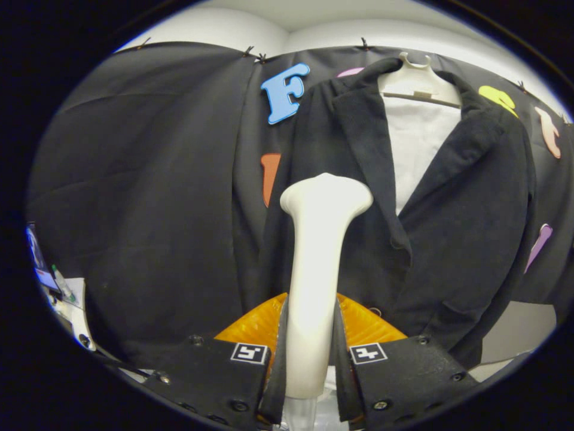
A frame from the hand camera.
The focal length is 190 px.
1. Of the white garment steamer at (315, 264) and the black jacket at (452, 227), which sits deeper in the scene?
Looks like the black jacket.
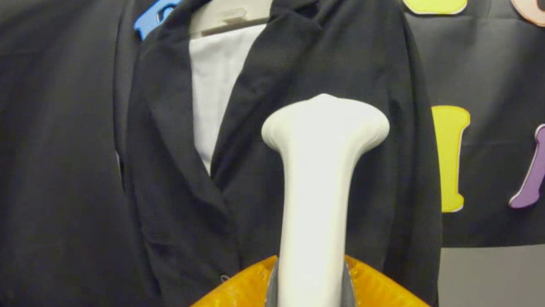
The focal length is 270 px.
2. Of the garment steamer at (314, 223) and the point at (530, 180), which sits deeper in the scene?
Looks like the point at (530, 180).
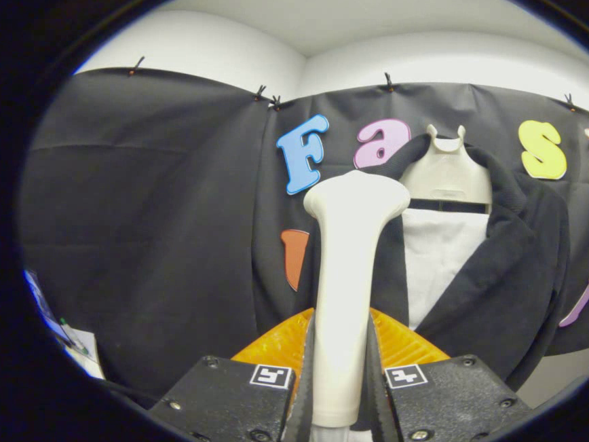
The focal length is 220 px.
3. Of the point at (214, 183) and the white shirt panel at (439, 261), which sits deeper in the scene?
Looks like the point at (214, 183).
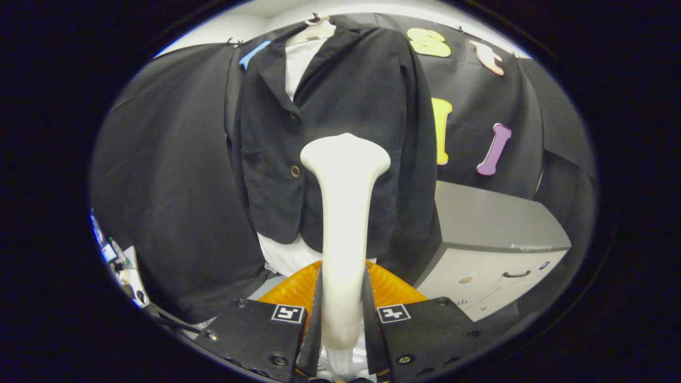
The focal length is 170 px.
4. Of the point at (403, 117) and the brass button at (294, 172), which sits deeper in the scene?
Looks like the brass button at (294, 172).
